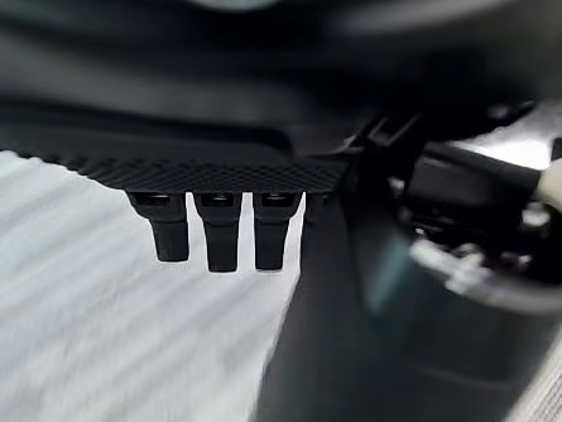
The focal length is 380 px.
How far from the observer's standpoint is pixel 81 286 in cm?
61.5

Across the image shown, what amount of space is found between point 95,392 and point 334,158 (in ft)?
2.032

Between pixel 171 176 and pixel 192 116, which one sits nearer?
pixel 192 116

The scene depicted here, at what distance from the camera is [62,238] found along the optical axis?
650 mm

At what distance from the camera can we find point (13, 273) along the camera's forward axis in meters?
0.615

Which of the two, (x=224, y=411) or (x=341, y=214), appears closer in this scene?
(x=341, y=214)

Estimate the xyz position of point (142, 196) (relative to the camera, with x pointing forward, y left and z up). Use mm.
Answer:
(108, 40, 4)

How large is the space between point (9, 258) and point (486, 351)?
2.491 ft

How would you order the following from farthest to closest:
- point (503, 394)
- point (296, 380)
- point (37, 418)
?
point (37, 418), point (296, 380), point (503, 394)

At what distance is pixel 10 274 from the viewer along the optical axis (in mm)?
613

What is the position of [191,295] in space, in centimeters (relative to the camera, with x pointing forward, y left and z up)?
(62.5, 15.0, -14.1)

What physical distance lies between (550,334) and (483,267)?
0.53 inches

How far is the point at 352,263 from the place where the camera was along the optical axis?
0.196 feet

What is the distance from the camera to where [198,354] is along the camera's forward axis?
58.4cm

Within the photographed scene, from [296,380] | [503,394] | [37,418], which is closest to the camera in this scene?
[503,394]

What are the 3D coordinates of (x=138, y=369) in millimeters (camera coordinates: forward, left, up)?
(564, 219, -244)

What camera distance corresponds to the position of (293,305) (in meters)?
0.083

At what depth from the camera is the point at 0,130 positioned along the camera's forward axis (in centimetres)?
5.6

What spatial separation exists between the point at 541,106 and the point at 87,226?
0.718 metres

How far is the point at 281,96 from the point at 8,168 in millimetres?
829

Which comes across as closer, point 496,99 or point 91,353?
point 496,99

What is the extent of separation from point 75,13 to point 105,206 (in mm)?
705

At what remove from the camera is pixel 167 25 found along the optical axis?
0.144 feet
